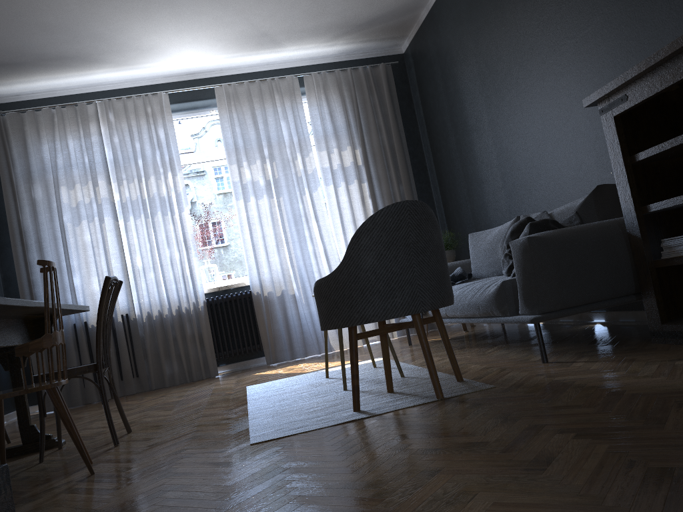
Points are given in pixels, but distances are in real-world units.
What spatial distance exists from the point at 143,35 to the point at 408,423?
14.1ft

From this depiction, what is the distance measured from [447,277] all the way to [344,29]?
153 inches

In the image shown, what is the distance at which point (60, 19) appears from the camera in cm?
453

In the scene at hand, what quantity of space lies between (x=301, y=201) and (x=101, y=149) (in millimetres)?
1950

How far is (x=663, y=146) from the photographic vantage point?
244 centimetres

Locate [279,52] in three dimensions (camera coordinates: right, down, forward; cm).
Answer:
(-61, -211, 586)

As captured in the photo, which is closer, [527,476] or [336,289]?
[527,476]

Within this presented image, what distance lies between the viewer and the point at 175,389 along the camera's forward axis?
515cm

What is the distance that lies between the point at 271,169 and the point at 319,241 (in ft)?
2.79

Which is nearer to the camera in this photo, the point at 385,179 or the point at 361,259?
the point at 361,259

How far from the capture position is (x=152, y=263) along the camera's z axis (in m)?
5.55

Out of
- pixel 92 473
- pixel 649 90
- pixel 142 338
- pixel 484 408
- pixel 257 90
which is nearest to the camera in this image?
pixel 484 408

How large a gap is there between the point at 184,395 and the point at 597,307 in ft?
9.92

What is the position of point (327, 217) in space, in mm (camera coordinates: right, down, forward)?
(-142, -474, 5862)

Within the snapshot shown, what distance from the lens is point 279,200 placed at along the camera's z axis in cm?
576

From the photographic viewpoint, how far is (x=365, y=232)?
2.36 meters

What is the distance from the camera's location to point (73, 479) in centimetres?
224

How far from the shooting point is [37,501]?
200 centimetres

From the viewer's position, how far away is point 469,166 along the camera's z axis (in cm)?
525

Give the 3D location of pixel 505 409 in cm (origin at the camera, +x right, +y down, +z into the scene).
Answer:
(55, 48, 199)

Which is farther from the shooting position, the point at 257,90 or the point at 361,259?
the point at 257,90

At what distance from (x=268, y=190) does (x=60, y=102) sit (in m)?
2.18

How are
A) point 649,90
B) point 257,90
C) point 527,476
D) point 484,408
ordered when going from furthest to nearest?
point 257,90
point 649,90
point 484,408
point 527,476
